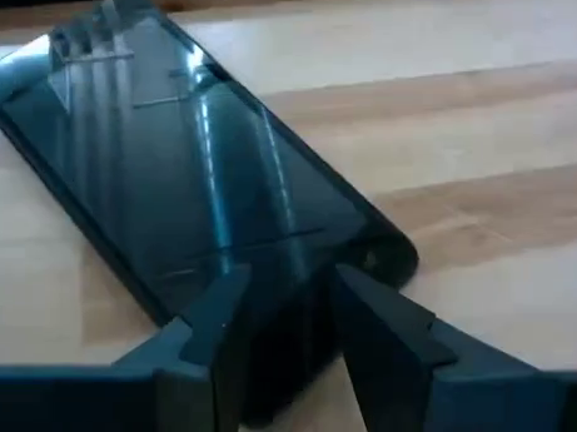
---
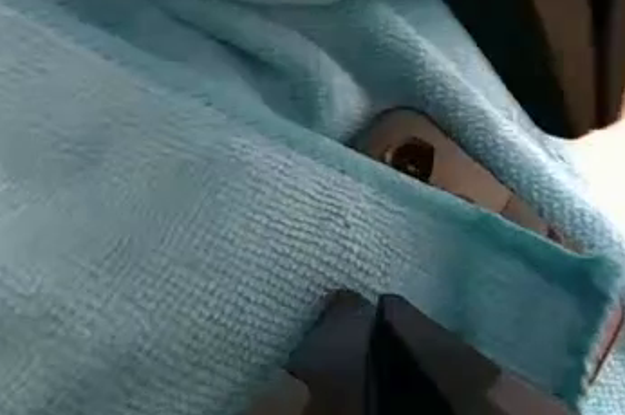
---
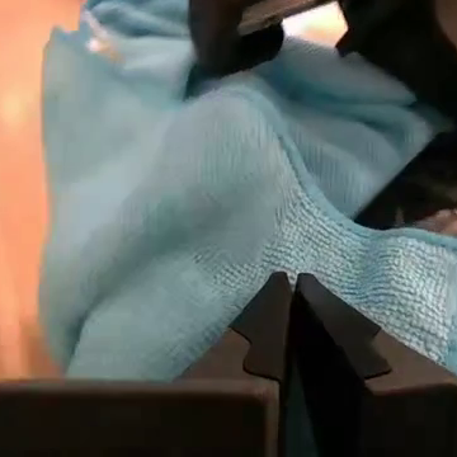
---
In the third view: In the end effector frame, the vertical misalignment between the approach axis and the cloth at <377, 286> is 0.3 centimeters up.
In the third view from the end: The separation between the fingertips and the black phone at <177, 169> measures 5.5 centimeters.
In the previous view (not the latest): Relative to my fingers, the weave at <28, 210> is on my left.
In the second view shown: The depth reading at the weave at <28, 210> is 11.5 centimeters.
